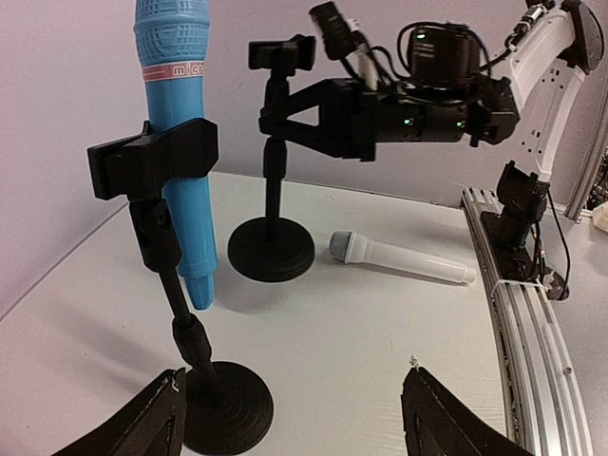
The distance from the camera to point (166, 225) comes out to 169 millimeters.
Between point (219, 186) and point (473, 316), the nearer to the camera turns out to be point (473, 316).
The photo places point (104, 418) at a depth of 265 millimeters.
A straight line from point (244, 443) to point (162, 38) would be 328 millimeters long.
